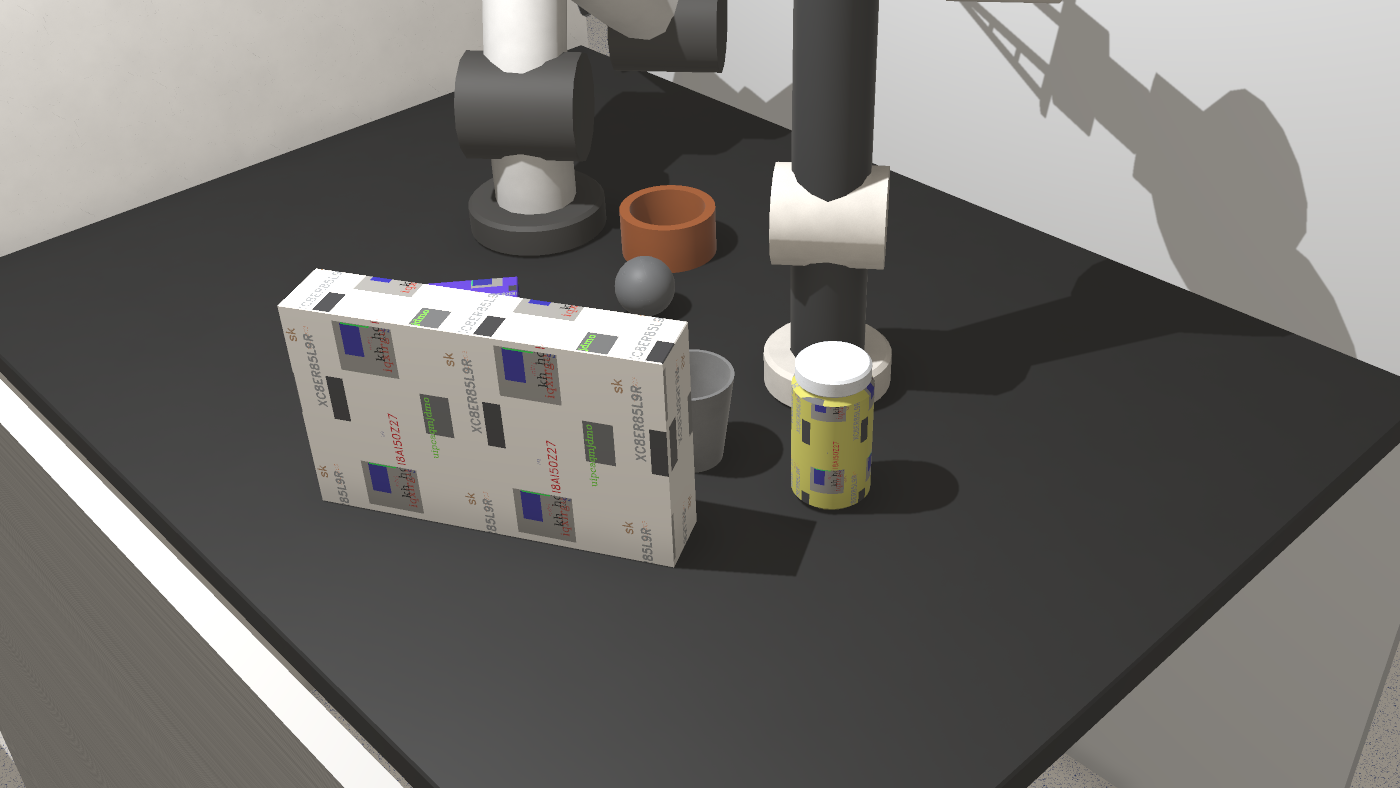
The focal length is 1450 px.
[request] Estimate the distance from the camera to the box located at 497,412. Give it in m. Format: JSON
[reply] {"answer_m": 1.050}
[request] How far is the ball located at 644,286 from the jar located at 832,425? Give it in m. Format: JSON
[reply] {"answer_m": 0.321}
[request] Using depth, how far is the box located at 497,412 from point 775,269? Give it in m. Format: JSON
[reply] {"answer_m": 0.467}
